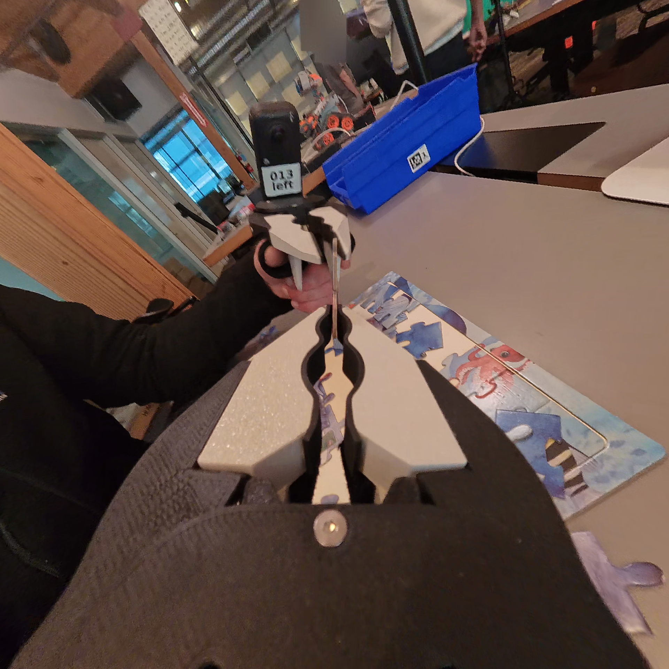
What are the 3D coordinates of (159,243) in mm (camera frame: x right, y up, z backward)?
(-2729, 1415, -4375)

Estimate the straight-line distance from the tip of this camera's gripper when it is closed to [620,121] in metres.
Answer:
0.443

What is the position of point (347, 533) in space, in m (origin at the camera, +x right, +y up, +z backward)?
(0.002, -0.036, -0.050)

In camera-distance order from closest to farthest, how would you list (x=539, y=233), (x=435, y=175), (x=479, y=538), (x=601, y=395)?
(x=479, y=538) → (x=601, y=395) → (x=539, y=233) → (x=435, y=175)

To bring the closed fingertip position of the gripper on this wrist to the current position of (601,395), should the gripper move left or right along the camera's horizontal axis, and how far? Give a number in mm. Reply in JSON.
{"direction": "right", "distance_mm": 159}

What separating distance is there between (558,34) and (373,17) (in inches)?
38.08

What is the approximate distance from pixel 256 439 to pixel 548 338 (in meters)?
0.226

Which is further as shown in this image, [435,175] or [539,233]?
[435,175]

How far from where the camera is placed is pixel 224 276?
0.396 meters

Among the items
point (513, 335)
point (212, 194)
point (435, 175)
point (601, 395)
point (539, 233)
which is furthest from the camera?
point (212, 194)

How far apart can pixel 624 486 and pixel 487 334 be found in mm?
125

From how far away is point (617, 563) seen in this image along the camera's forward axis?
125 mm

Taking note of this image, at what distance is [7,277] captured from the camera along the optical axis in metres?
2.141

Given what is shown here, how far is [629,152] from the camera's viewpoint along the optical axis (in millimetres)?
287

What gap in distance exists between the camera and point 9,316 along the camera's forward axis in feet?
1.021

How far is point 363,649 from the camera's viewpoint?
0.123 ft

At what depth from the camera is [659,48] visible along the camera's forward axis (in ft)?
4.484

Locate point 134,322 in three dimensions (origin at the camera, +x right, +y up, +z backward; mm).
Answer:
(-461, 28, -648)

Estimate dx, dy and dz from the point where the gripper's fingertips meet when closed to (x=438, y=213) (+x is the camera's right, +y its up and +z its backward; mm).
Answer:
(157, 169, -273)

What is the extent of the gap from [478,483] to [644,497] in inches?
5.66

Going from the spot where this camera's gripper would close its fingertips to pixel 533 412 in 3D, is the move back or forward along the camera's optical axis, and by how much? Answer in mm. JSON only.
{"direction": "forward", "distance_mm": 29}

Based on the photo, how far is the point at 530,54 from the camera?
100.27 inches

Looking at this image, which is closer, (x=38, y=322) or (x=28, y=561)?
(x=28, y=561)

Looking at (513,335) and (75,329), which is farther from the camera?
(75,329)

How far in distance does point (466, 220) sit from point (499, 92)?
247.5cm

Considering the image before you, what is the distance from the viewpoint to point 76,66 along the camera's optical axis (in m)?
3.716
